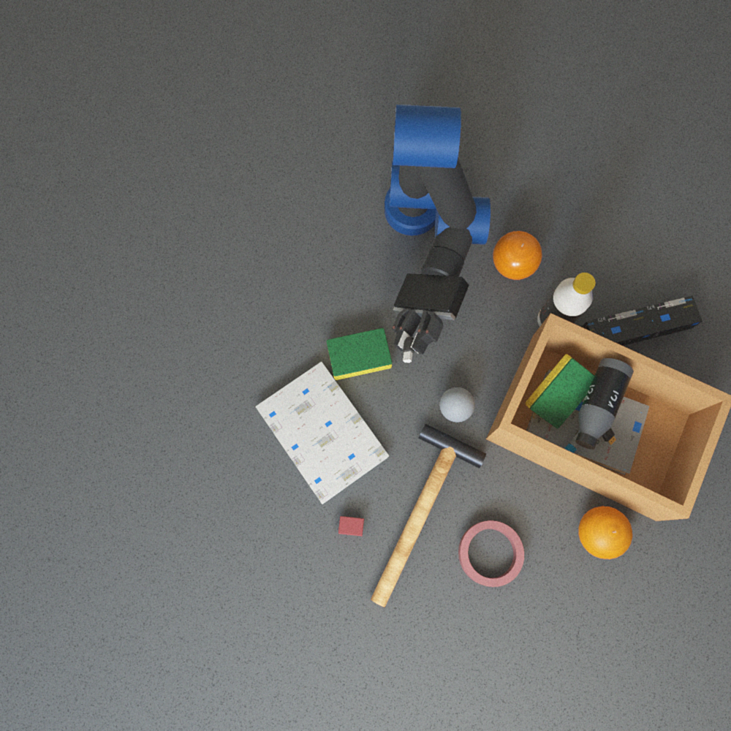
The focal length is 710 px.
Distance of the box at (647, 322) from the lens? Somewhere near 119.1 cm.
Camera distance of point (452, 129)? Close to 89.9 cm.
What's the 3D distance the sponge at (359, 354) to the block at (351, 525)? Just about 27.9 cm.
